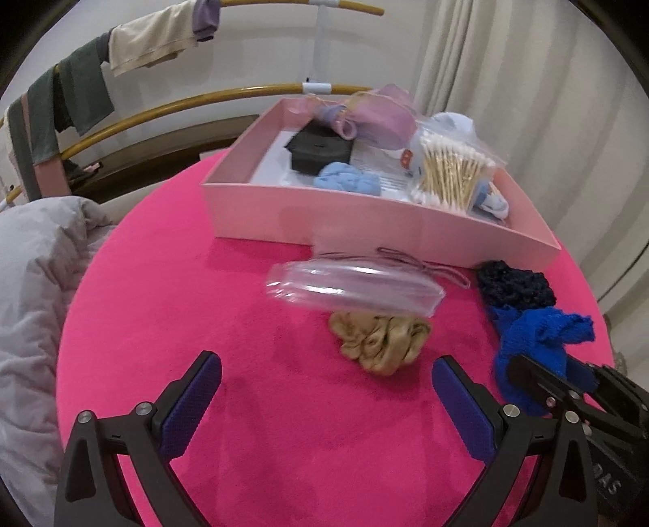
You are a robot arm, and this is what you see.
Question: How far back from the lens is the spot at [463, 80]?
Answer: Around 851 mm.

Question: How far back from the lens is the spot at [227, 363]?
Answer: Around 115 mm.

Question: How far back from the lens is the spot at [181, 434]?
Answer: Around 61 mm.

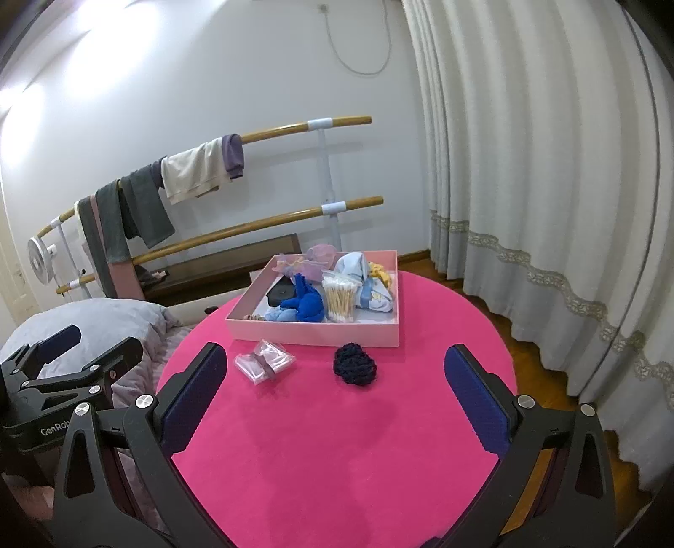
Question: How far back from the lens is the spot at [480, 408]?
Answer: Around 71 mm.

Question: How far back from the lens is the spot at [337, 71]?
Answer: Around 1235 mm.

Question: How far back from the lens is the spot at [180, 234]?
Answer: Around 1488 mm.

